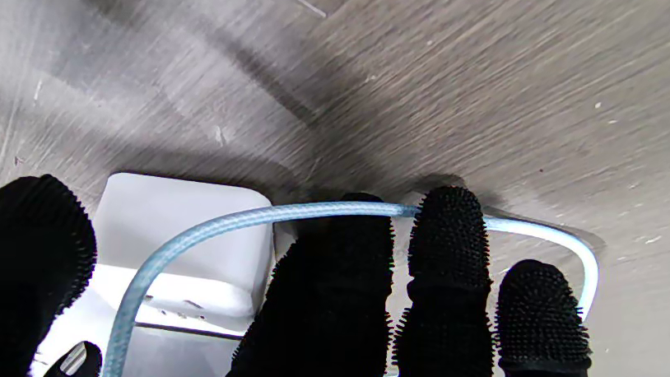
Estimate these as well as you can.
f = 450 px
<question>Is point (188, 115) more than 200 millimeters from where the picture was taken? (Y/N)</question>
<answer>N</answer>
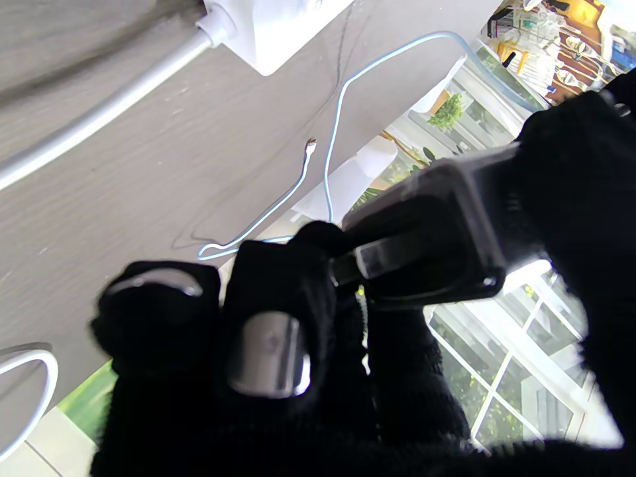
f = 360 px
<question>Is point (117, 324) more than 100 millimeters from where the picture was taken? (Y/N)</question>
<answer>N</answer>
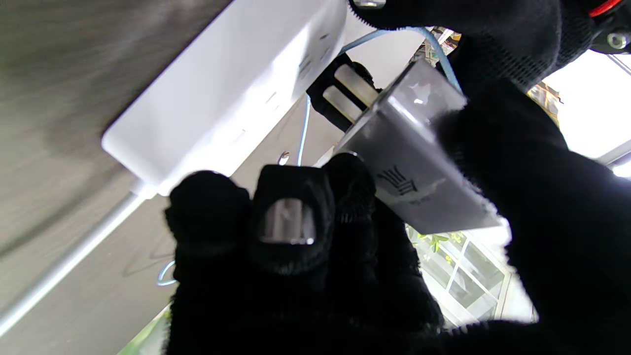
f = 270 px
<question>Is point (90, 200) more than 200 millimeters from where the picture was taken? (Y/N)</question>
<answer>N</answer>
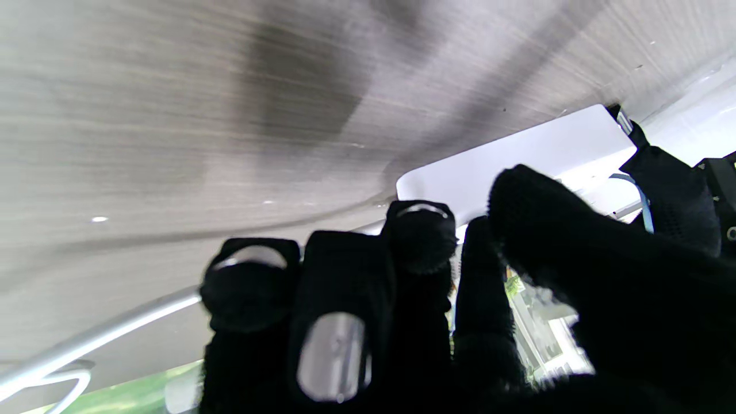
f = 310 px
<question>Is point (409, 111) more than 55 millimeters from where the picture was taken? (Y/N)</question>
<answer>Y</answer>
